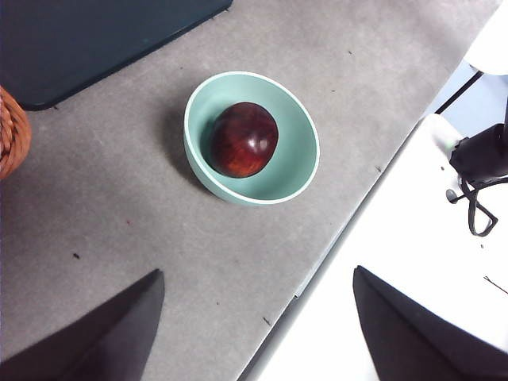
If the gripper's fingertips can go 50 cm, is the brown wicker basket at (14, 126) too far away to reach in a straight line?
Answer:
no
In comparison with the teal bowl at (288, 174), is the brown wicker basket at (14, 126) positioned left or right in the photo?
Answer:
left
Sideways direction to move the gripper away from the dark maroon plum?
Answer:
right
